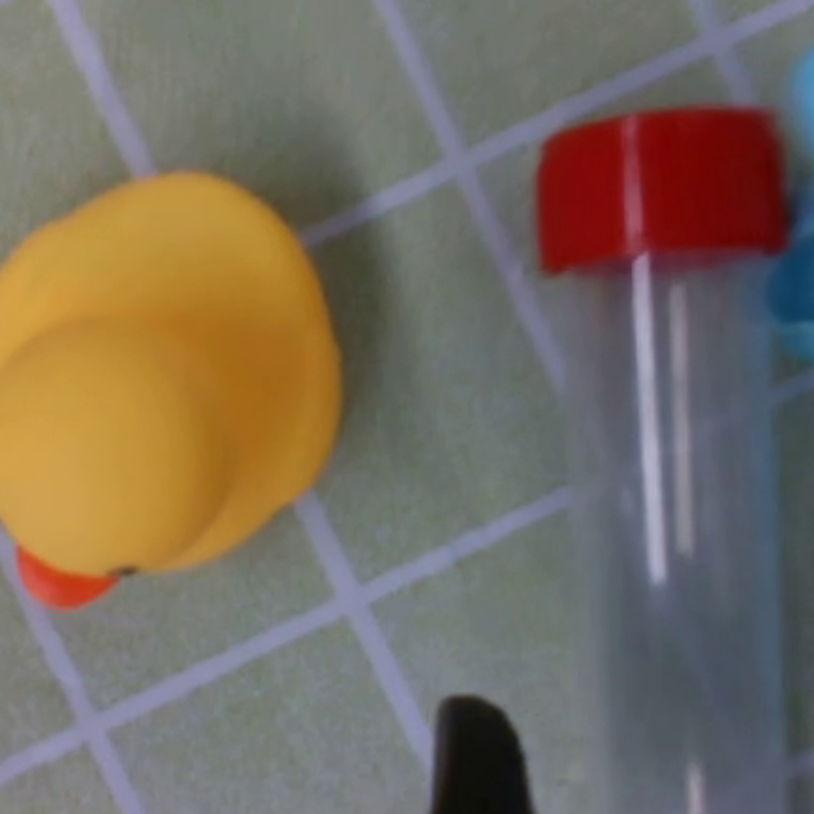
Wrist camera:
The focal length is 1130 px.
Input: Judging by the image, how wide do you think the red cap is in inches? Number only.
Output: 0.7
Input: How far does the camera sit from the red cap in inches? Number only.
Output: 5.5
